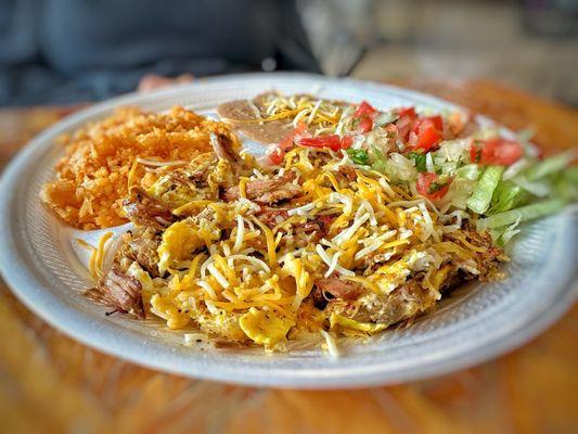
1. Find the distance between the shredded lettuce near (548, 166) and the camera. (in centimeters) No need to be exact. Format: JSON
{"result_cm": 34}
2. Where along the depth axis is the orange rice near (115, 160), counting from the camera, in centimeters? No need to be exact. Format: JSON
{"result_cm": 41}
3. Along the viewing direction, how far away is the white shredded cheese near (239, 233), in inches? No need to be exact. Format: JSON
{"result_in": 15}
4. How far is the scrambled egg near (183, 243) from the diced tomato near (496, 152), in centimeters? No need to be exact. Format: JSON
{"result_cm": 14}
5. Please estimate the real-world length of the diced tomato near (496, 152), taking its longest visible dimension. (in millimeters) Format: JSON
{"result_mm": 23}
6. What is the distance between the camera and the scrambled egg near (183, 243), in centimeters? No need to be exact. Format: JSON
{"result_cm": 38}
